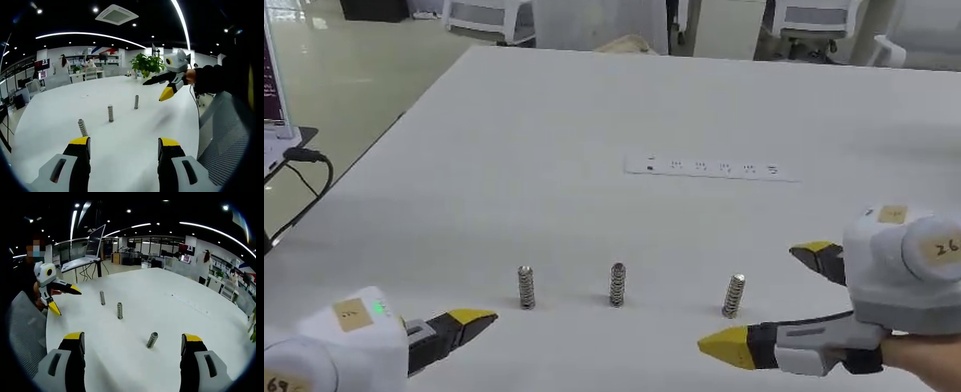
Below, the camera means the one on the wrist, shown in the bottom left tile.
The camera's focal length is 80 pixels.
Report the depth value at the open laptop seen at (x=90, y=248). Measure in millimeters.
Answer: 549mm
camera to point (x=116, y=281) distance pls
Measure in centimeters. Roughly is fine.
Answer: 54cm
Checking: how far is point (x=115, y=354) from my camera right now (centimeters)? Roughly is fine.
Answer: 16cm
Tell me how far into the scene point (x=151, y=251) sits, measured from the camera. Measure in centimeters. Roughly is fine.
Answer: 560cm
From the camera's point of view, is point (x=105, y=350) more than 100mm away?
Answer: Yes
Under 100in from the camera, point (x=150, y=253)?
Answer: No
